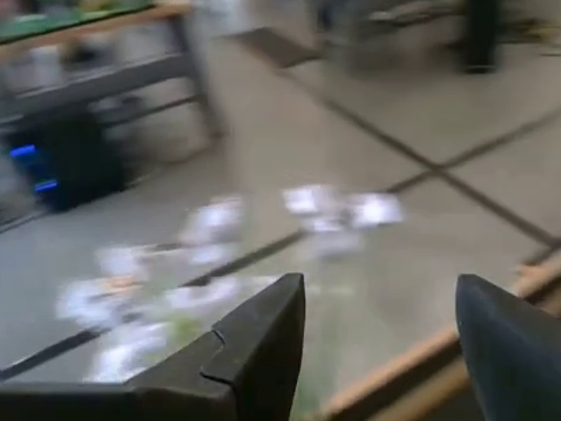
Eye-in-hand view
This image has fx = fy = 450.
Operator: Say the depth of pixel (338,156).
Robot: Roughly 261 centimetres.
Operator: From the camera, how far is pixel (142,116)?
Robot: The depth is 309 centimetres.
Operator: Which is nearest the camera out of pixel (546,292) and pixel (502,194)?
Robot: That's pixel (546,292).
Operator: I need to know which of pixel (414,136) and pixel (392,74) is farther from the camera.
Robot: Pixel (392,74) is the farther one.
Operator: Depth of pixel (281,121) from the viewer?
Robot: 316 centimetres.
Operator: Work out how far pixel (392,74) is from pixel (338,156).
Robot: 121 centimetres or so.
Operator: dist pixel (546,292) to pixel (142,116)?
Robot: Around 295 centimetres, point to point.
